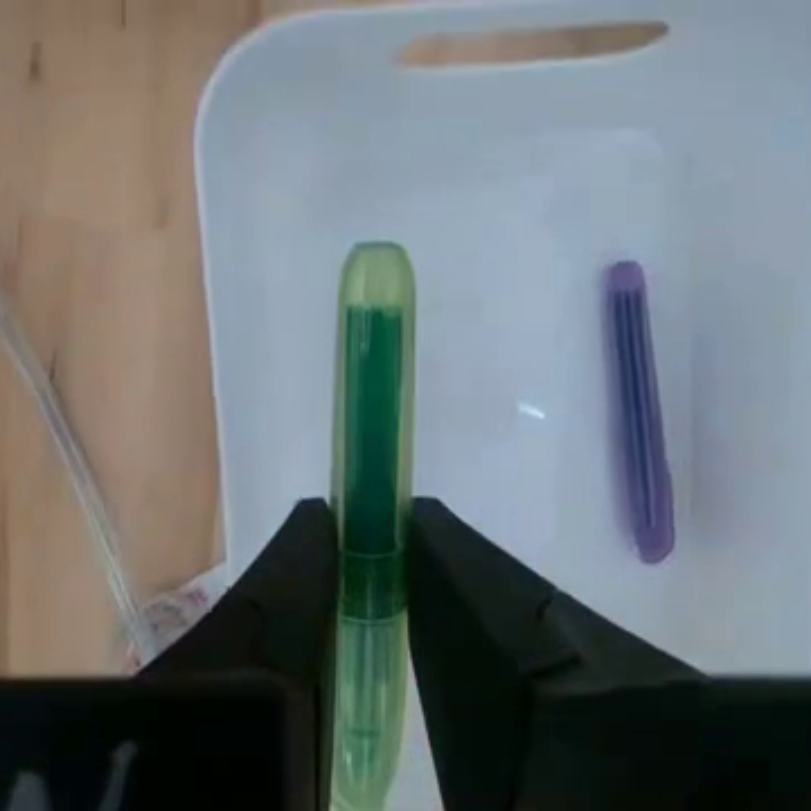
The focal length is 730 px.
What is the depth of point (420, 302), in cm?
21.7
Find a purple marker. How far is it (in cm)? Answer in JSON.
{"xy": [629, 330], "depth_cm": 21.3}
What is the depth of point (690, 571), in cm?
22.7
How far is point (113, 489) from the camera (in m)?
0.237
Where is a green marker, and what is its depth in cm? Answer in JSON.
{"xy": [370, 417], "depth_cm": 9.8}
